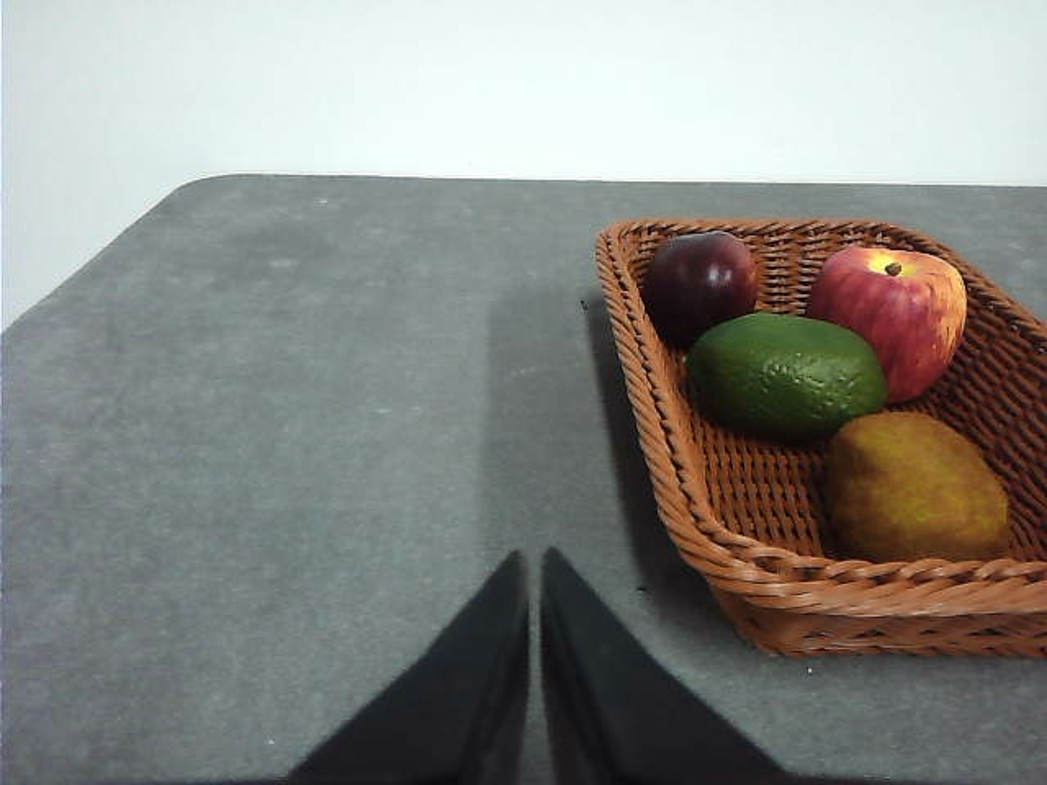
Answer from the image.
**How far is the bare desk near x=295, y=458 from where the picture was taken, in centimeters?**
33.5 cm.

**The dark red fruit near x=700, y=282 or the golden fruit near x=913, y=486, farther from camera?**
The dark red fruit.

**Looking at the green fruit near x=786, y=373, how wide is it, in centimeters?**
5.5 cm.

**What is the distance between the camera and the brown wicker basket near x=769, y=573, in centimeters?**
21.6 cm.

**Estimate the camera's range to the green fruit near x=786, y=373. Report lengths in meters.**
0.316 m.

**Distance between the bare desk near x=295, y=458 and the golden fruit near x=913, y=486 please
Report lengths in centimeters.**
25.1 cm.

